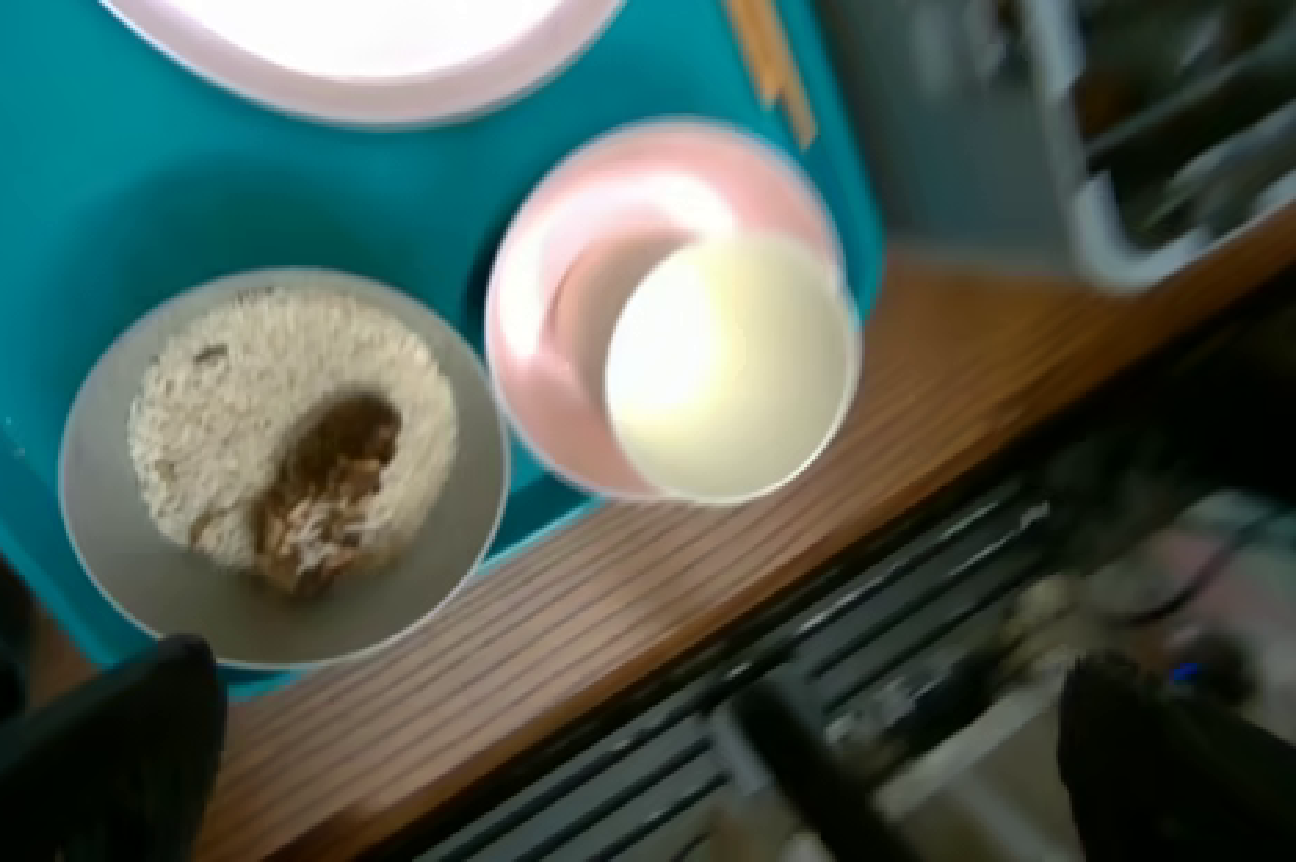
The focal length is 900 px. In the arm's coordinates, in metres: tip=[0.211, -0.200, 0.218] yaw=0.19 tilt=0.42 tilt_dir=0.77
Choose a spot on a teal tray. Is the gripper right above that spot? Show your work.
Teal tray: at (20, 180)
Going straight down, the gripper lands at: (413, 334)
Error right in the picture ≈ -0.105 m
Error up in the picture ≈ 0.047 m
Picture right, in the arm's axes = (cos(yaw), sin(yaw)) = (cos(0.19), sin(0.19)) = (0.982, 0.189)
Picture up, in the arm's axes = (-sin(yaw), cos(yaw)) = (-0.189, 0.982)
Move = error right · picture right + error up · picture up = -0.105 · (0.982, 0.189) + 0.047 · (-0.189, 0.982) = (-0.112, 0.026) m
New position = tip + move = (0.211, -0.200) + (-0.112, 0.026) = (0.099, -0.174) m
Length of the move = √((-0.112)² + 0.026²) = 0.115 m
Lined up (within 0.02 m)? 0.115 ≥ 0.02, so no
